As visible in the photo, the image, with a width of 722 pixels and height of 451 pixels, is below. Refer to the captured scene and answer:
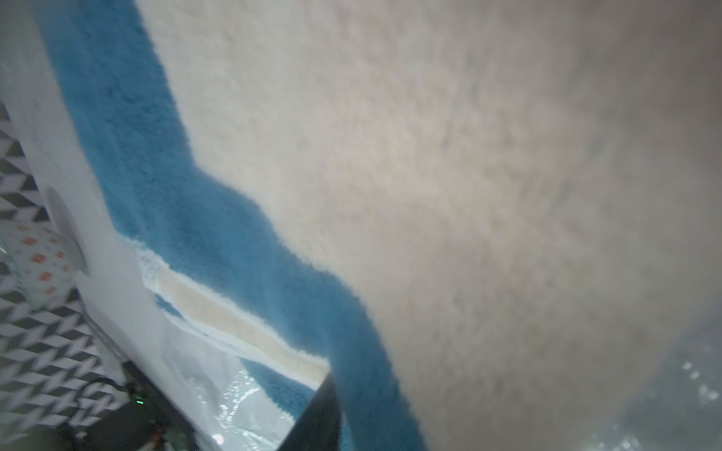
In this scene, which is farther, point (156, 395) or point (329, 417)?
point (156, 395)

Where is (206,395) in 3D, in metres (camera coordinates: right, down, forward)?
(-0.148, 0.147, 0.237)

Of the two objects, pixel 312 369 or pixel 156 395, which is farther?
pixel 156 395

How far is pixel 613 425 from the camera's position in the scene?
72 millimetres

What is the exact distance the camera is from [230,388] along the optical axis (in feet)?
0.672

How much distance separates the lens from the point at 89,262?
0.319 meters

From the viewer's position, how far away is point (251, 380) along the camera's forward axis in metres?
0.181

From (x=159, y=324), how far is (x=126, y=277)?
0.205ft

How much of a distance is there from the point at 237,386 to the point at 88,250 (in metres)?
0.277

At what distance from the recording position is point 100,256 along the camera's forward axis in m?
0.288

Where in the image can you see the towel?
(430, 195)

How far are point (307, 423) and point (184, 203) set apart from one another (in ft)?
0.292

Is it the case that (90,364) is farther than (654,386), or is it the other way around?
(90,364)

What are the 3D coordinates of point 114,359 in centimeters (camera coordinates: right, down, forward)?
(-39.2, 19.3, 39.6)

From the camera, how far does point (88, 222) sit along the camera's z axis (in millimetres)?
277

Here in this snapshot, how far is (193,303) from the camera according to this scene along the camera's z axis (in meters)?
0.138

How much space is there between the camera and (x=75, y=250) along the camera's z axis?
337 millimetres

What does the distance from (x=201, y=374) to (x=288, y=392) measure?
14.2 centimetres
